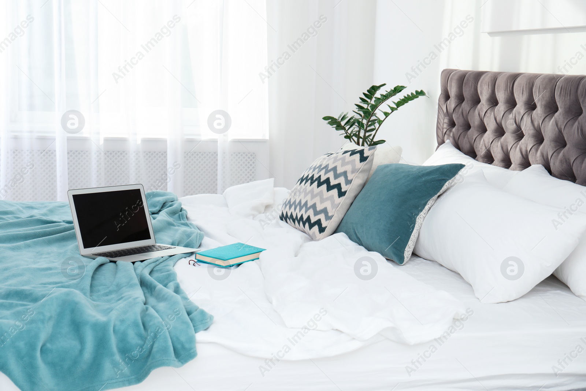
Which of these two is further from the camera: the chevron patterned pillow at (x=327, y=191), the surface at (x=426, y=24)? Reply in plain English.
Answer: That's the surface at (x=426, y=24).
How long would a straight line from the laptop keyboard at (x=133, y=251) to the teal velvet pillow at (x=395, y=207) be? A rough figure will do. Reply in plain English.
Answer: It's about 3 feet.
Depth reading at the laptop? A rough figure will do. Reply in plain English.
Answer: About 8 feet from the camera.
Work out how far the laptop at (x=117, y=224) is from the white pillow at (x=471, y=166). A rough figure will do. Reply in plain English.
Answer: Best guess: 4 feet.
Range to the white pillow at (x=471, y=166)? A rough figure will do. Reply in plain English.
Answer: 9 feet from the camera.
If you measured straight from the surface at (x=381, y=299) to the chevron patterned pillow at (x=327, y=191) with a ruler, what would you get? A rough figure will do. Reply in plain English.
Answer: Roughly 2 feet in a straight line.
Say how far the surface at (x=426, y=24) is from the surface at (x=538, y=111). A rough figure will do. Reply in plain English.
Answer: Roughly 4 feet.
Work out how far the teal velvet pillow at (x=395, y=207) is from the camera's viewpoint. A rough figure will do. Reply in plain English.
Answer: Its depth is about 8 feet.
